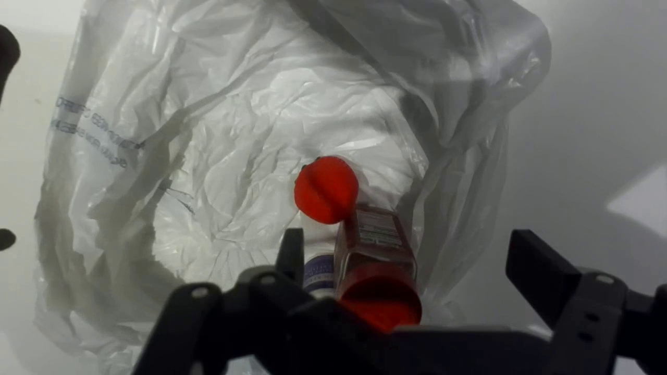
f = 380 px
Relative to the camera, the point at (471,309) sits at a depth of 32.3 centimeters.
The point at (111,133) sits 22.1 centimeters from the camera.
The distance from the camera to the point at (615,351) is 8.2 centimeters.
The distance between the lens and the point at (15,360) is 34.8 centimeters.
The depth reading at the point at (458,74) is 22.3 centimeters.
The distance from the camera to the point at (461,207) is 24.6 centimeters.
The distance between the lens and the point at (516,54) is 20.7 centimeters.
